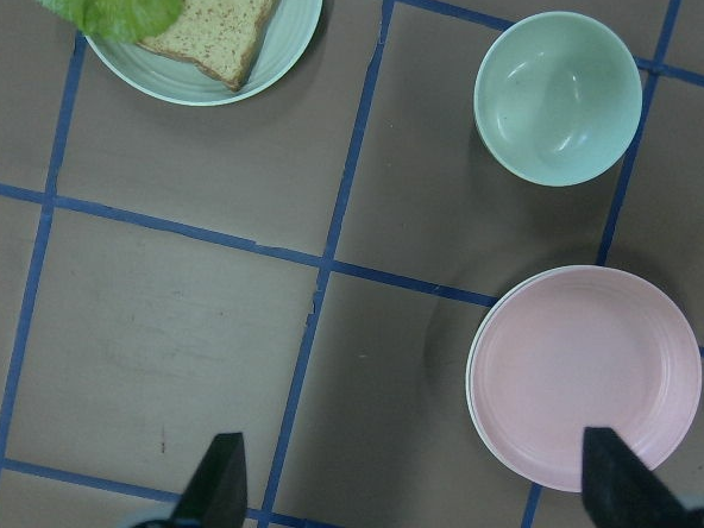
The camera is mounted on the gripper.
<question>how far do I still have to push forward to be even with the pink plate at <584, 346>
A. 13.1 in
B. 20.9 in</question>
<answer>A</answer>
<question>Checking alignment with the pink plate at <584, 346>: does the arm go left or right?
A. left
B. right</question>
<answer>B</answer>
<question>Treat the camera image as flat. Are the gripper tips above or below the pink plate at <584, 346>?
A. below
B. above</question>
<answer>A</answer>
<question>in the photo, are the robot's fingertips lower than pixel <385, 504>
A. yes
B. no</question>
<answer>B</answer>
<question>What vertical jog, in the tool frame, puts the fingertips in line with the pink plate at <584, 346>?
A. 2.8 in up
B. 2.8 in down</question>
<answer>B</answer>
